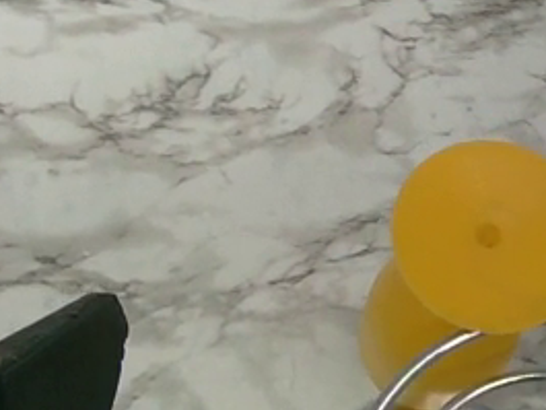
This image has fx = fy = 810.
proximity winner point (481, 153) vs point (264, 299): point (481, 153)
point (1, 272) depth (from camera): 0.545 metres
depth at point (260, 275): 0.536 metres
